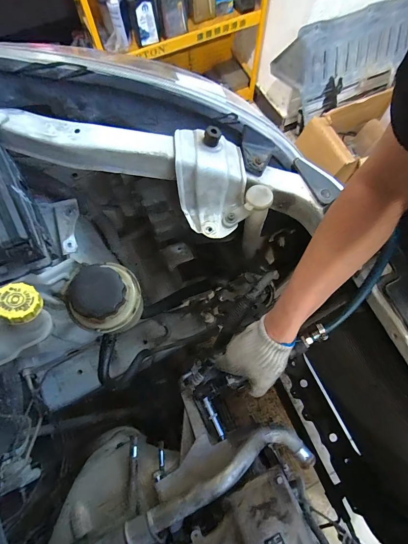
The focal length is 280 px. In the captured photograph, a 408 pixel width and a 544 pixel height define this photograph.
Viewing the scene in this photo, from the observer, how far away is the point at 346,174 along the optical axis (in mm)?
1335

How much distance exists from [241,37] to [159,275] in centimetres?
173.6

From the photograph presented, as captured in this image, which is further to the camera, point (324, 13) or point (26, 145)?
point (324, 13)

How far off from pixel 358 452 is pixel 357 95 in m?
1.650

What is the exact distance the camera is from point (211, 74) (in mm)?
1791

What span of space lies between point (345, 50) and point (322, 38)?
0.142 meters

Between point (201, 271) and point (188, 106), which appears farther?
point (201, 271)

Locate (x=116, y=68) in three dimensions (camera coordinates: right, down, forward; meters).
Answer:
(-0.116, -0.269, 0.404)

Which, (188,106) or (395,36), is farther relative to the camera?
(395,36)

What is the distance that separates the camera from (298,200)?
0.471 m

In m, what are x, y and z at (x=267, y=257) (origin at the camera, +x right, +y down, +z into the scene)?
(0.150, -0.031, 0.660)

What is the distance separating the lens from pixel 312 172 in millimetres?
480

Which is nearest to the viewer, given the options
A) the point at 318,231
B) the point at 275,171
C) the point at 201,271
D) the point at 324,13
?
the point at 318,231

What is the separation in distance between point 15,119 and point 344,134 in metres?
1.765

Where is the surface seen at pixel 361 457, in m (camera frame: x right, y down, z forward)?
(0.477, 0.561, 0.792)

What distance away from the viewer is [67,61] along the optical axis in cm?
38.5

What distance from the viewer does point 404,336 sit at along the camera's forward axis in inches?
15.44

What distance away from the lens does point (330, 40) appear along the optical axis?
1296 millimetres

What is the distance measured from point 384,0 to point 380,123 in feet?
1.651

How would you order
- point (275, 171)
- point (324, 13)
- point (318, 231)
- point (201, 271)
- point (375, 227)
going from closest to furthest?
point (375, 227)
point (318, 231)
point (275, 171)
point (201, 271)
point (324, 13)

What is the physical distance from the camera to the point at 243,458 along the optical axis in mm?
395

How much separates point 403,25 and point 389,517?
1990 mm

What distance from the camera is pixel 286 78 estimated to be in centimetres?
153.5
